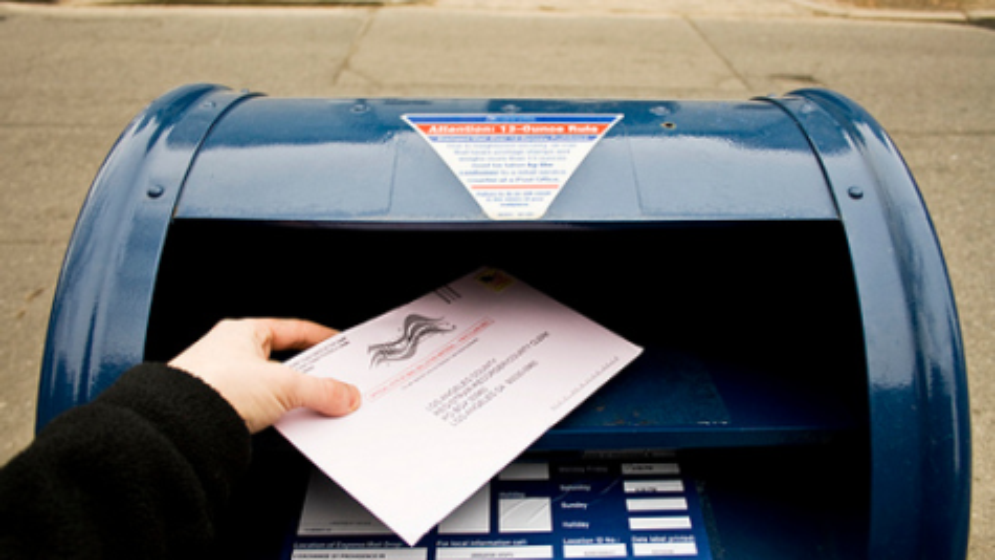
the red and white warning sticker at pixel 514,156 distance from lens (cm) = 59
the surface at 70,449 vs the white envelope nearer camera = surface at 70,449
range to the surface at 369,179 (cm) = 57
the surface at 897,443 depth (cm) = 52
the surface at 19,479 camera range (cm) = 44
